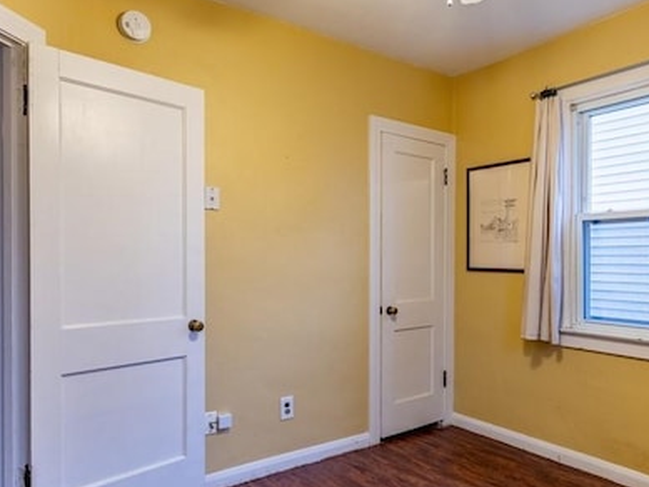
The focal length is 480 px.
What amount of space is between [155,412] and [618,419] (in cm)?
246

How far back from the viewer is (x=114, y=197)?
222 centimetres

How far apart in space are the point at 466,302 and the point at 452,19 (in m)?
1.85

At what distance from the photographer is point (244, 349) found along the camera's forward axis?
2677mm

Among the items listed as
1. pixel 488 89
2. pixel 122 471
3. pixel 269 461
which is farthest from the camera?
pixel 488 89

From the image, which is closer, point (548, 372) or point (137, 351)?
point (137, 351)

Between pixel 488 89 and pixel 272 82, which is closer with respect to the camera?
pixel 272 82

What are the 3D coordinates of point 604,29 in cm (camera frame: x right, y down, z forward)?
(158, -120, 271)

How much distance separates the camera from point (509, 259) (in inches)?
124

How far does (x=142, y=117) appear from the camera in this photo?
7.60ft

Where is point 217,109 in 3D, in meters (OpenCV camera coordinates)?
(-0.55, -0.70, 2.66)

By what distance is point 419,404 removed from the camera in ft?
11.0

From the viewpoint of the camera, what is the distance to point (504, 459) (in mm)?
2833

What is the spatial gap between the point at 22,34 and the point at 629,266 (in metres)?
3.04

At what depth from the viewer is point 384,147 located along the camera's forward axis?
3273mm

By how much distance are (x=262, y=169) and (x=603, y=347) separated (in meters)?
2.19

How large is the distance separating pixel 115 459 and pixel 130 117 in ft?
5.02

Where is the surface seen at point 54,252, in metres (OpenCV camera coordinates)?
(-1.08, 0.05, 2.04)

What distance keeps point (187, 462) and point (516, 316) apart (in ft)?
7.14

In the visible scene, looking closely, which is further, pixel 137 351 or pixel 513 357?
pixel 513 357

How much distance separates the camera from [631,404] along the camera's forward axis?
97.0 inches

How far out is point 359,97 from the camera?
3.21 m

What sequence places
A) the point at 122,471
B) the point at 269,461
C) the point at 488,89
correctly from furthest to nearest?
the point at 488,89 > the point at 269,461 > the point at 122,471
